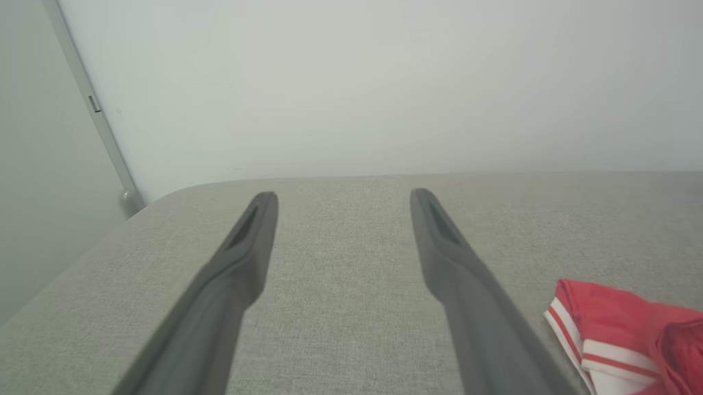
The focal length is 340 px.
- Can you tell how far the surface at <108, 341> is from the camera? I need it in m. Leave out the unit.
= 0.279
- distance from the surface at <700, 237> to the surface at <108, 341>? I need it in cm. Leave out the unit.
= 53.7
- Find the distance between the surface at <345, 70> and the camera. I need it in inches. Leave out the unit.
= 24.0
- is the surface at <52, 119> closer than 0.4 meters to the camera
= No.
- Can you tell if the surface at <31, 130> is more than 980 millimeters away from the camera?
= No.
